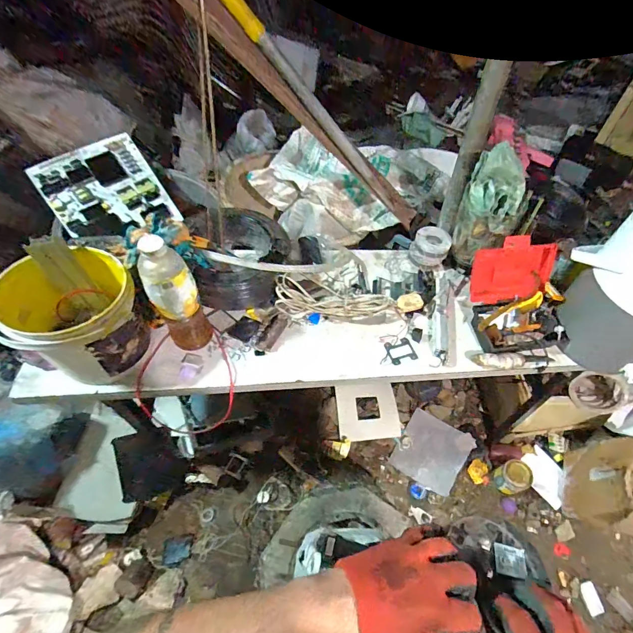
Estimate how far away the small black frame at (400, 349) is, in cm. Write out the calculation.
Endpoints: (381, 362), (416, 352)
Real span ≈ 8.2 cm
Span in the image = √((416 - 381)² + (362 - 352)²) = 36 px
Focal length ≈ 370 px
Distance from the camera = focal length × real span / span in the image = 370 × 8.2 / 36 = 84.3 cm
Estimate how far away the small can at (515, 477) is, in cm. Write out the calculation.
Endpoints: (492, 478), (533, 478)
Real span ≈ 14.5 cm
Span in the image = 533 - 492 = 41 px
Distance from the camera = focal length × real span / span in the image = 370 × 14.5 / 41 = 130.9 cm
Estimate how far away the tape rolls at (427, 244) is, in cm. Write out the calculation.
Endpoints: (409, 247), (451, 246)
Real span ≈ 11.1 cm
Span in the image = √((451 - 409)² + (247 - 246)²) = 42 px
Distance from the camera = focal length × real span / span in the image = 370 × 11.1 / 42 = 97.8 cm
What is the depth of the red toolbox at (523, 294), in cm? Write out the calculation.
Endpoints: (517, 234), (517, 352)
Real span ≈ 27.0 cm
Span in the image = 352 - 234 = 118 px
Distance from the camera = focal length × real span / span in the image = 370 × 27.0 / 118 = 84.7 cm
